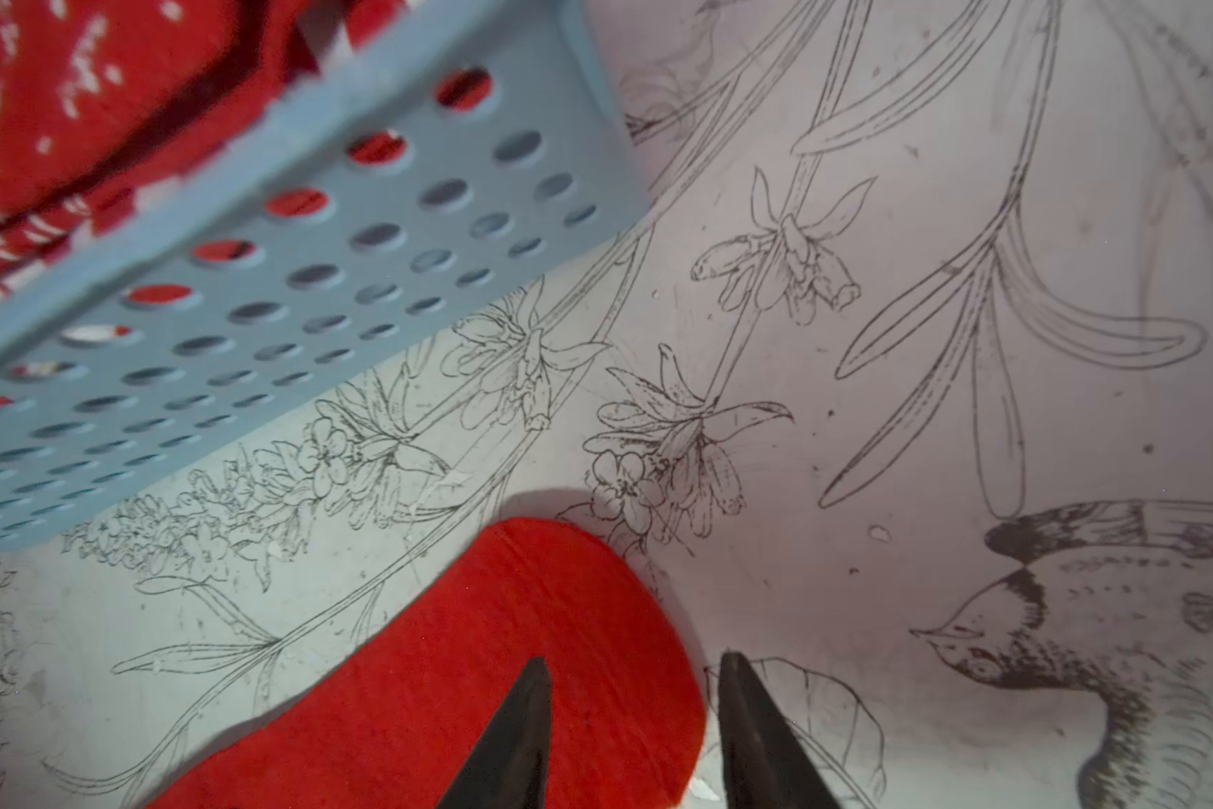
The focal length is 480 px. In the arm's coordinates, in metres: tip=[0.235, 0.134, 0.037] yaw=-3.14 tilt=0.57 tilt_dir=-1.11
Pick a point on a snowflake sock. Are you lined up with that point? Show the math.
Snowflake sock: at (343, 772)
Spot straight below the gripper: (668, 628)
Gap right in the picture ≈ -0.100 m
Gap up in the picture ≈ -0.050 m
Picture right, in the arm's axes = (cos(yaw), sin(yaw)) = (cos(-3.14), sin(-3.14)) = (-1.000, -0.002)
Picture up, in the arm's axes = (-sin(yaw), cos(yaw)) = (0.002, -1.000)
Move = gap right * picture right + gap up * picture up = -0.100 * (-1.000, -0.002) + (-0.050) * (0.002, -1.000) = (0.100, 0.050) m
Target = tip + move = (0.235, 0.134) + (0.100, 0.050) = (0.335, 0.184) m
Distance to move = sqrt(0.100^2 + 0.050^2) = 0.112 m
Lined up (within 0.02 m)? 0.112 >= 0.02, so no
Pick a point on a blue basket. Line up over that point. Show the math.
Blue basket: at (474, 198)
Spot straight below the gripper: (668, 628)
Gap right in the picture ≈ -0.026 m
Gap up in the picture ≈ 0.086 m
Picture right, in the arm's axes = (cos(yaw), sin(yaw)) = (cos(-3.14), sin(-3.14)) = (-1.000, -0.002)
Picture up, in the arm's axes = (-sin(yaw), cos(yaw)) = (0.002, -1.000)
Move = gap right * picture right + gap up * picture up = -0.026 * (-1.000, -0.002) + 0.086 * (0.002, -1.000) = (0.026, -0.086) m
Target = tip + move = (0.235, 0.134) + (0.026, -0.086) = (0.261, 0.048) m
Distance to move = sqrt(0.026^2 + (-0.086)^2) = 0.090 m
Lined up to begin with (within 0.02 m)? 0.090 >= 0.02, so no
